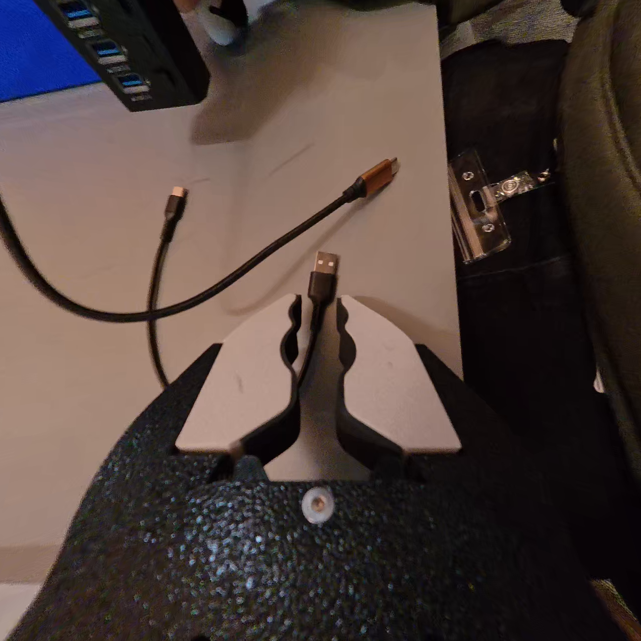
The depth at point (444, 433) is 6.5cm.
The depth at point (578, 270) is 14.7cm.
The depth at point (353, 411) is 7.1cm.
The depth at point (560, 575) is 4.4cm.
